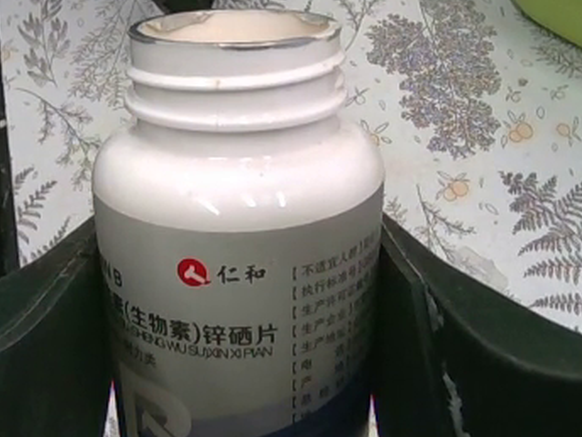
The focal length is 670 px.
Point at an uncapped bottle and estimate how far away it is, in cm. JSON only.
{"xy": [237, 283], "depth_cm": 9.7}
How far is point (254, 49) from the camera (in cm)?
9.3
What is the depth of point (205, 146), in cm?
9.8
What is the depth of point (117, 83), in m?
0.462
